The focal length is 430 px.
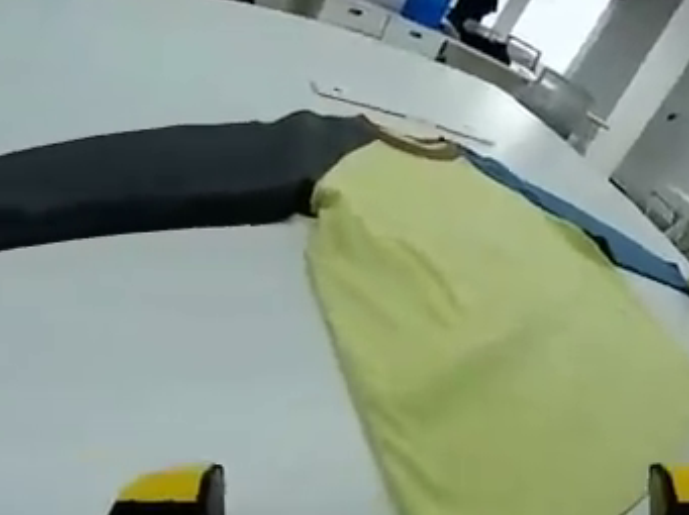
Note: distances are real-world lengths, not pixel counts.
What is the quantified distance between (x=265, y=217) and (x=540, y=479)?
22.0cm

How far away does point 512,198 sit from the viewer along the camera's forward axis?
449 mm

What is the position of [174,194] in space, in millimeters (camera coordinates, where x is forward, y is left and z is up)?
(246, 105, 39)

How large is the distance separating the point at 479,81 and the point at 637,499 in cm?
117.6

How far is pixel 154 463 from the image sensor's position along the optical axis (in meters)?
0.133

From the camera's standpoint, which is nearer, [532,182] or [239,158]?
[239,158]

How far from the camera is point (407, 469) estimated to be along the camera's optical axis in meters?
0.164

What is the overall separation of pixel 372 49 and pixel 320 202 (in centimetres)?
74.1

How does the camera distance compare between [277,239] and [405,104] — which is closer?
[277,239]

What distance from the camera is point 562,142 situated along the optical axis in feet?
3.070

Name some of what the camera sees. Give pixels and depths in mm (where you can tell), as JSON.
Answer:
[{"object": "white table", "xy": [69, 402]}, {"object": "dark grey sleeve", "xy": [110, 190], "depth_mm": 229}, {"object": "blue sleeve", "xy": [605, 237]}, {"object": "thin pale flat sheet", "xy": [403, 116], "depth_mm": 542}]

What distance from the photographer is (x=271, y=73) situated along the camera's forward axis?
49.8cm

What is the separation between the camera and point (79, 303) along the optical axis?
0.562ft

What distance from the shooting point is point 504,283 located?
0.304 m

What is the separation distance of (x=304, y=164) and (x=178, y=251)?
0.464 ft

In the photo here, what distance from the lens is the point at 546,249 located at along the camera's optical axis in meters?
0.384

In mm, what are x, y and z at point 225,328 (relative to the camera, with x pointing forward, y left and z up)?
(194, 57, -32)

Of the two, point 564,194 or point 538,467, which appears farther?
point 564,194
